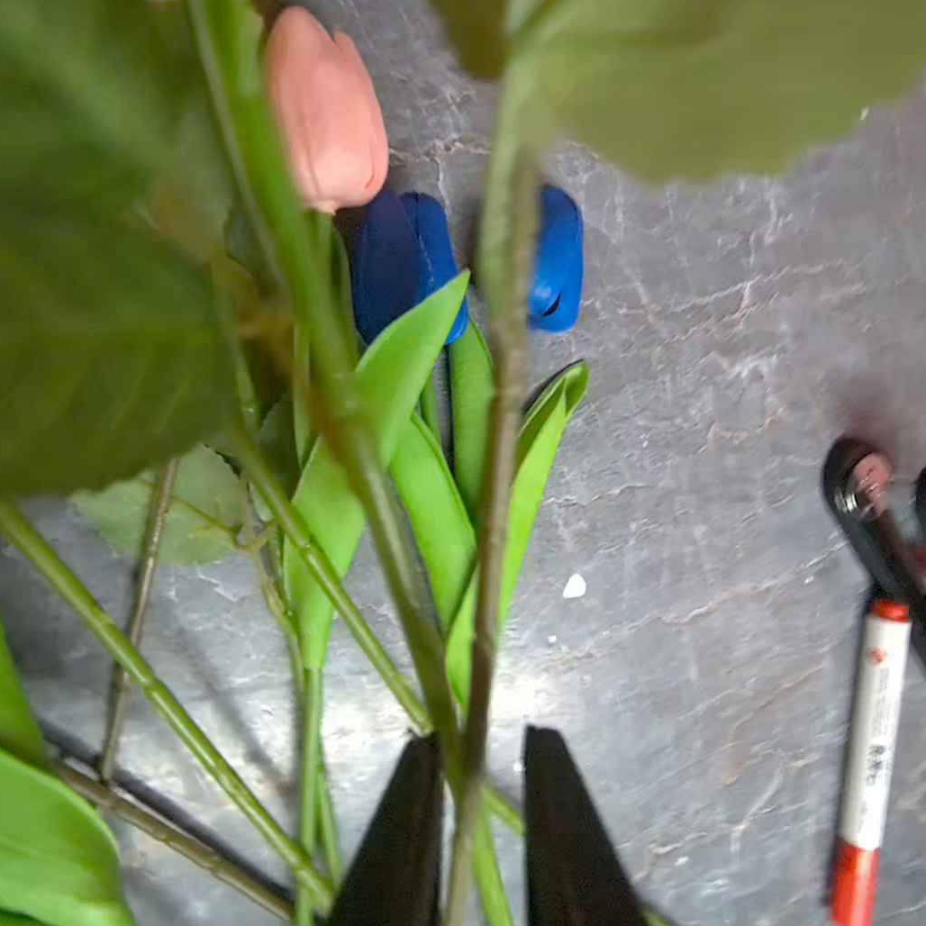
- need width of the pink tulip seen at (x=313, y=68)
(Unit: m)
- 0.027 m
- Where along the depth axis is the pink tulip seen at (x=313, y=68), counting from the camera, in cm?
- 15.2 cm
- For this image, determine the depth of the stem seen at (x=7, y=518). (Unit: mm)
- 140 mm
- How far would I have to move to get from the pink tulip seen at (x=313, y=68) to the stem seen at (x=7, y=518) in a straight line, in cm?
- 12.4 cm
